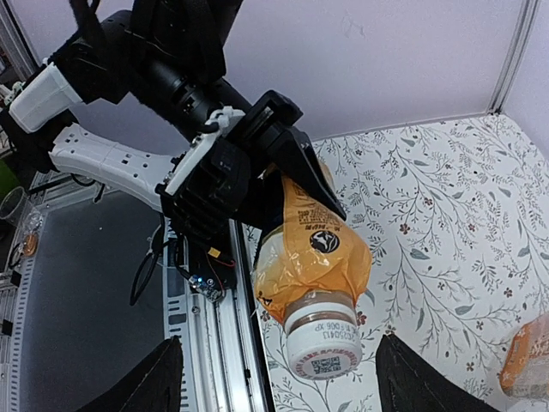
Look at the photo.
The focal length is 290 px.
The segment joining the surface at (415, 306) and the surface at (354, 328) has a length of 31.7 cm.
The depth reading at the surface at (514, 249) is 37.7 cm.
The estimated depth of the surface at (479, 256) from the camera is 38.4 cm.
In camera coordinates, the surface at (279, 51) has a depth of 46.3 cm.
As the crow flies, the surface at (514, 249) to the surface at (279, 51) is 53.3 cm.
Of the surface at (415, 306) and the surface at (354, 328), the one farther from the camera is the surface at (415, 306).
